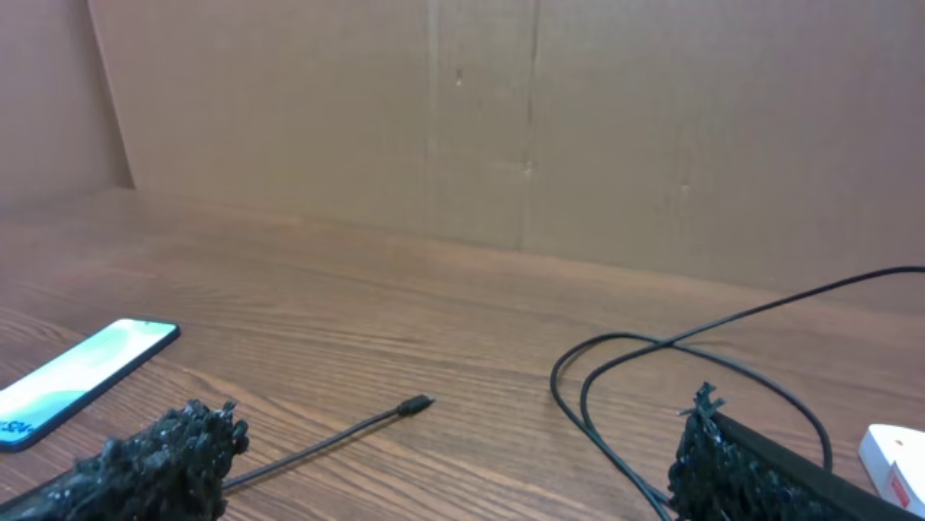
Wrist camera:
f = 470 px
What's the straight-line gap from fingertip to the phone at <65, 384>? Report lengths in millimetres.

My estimate: 441 millimetres.

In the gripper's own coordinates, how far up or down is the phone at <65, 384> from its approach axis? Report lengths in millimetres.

Go 184 millimetres down.

